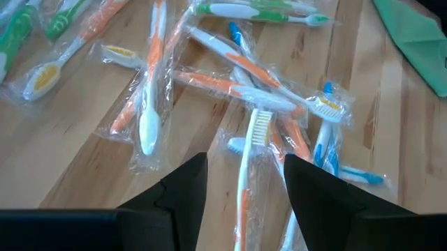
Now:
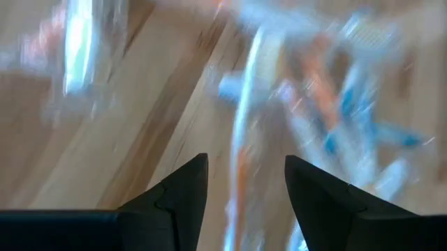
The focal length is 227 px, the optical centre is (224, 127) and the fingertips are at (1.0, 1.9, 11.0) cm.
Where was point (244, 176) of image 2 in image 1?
[246, 209]
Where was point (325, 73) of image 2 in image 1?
[301, 135]
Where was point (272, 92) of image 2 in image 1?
[265, 148]
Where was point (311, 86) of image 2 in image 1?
[292, 144]
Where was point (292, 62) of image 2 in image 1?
[277, 128]
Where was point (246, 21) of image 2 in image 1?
[246, 100]
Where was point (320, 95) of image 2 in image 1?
[298, 151]
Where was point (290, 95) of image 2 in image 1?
[277, 150]
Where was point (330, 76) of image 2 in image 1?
[305, 137]
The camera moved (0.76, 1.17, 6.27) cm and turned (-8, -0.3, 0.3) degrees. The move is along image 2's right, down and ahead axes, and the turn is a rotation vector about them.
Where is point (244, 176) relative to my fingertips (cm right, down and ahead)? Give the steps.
In image 1: (246, 209)
Lens distortion: small
Without the rotation = (246, 209) rotated by (8, 0.3, -0.3) degrees = (247, 175)
Parallax in x = 247 - 244 = 3 px, too small to triangulate
Depth ≈ 14.0 cm
Right of the camera = (x - centre x) · depth / focal length = (244 - 224) · 14.0 / 227 = 1.2 cm
Down from the camera = (y - centre y) · depth / focal length = (176 - 127) · 14.0 / 227 = 3.0 cm
Offset = (right, down, depth) - fingertips = (1.2, 3.0, 14.0) - (1.0, 1.9, 11.0) = (0.2, 1.1, 3.0) cm
Between the fingers? no
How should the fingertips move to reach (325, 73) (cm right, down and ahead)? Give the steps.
In image 1: (301, 135)
Lens distortion: small
Without the rotation = (301, 135) rotated by (8, 0.3, -0.3) degrees = (303, 103)
Parallax in y = 103 - 73 = 30 px
Pixels from centre = 103 - 127 = -24 px
Depth = (focal length · move down - pixels from centre · move ahead) / parallax = (227 · 1.17 - (-24) · 6.27) / 30 = (265.59 - (-150.48)) / 30 = 416.07 / 30 = 13.9 cm
Right of the camera = (x - centre x) · depth / focal length = (325 - 224) · 13.9 / 227 = 6.2 cm
Down from the camera = (y - centre y) · depth / focal length = (73 - 127) · 13.9 / 227 = -3.3 cm
Offset = (right, down, depth) - fingertips = (6.2, -3.3, 13.9) - (1.0, 1.9, 11.0) = (5.2, -5.2, 2.9) cm
Between the fingers? no
